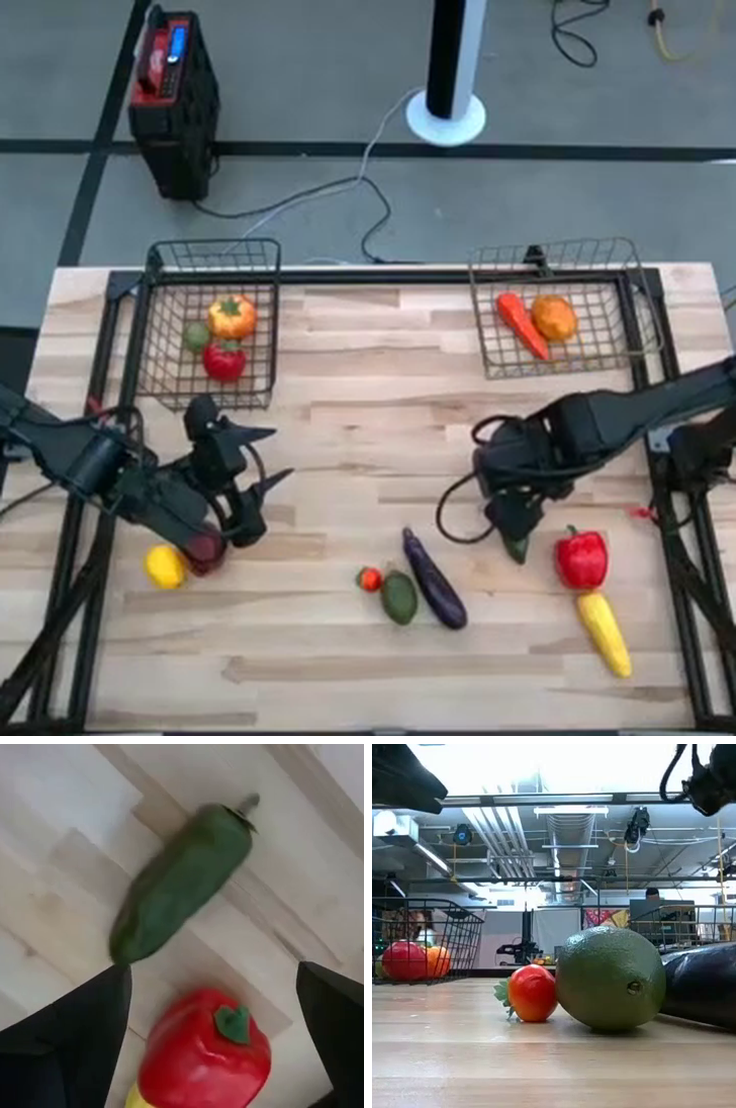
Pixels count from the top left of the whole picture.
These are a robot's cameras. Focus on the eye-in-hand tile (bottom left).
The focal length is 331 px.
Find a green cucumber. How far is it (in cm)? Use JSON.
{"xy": [178, 880], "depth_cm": 19.1}
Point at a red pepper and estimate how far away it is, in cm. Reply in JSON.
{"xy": [203, 1053], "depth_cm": 18.8}
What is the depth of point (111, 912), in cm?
22.6
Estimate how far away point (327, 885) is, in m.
0.221
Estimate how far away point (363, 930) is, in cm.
23.2
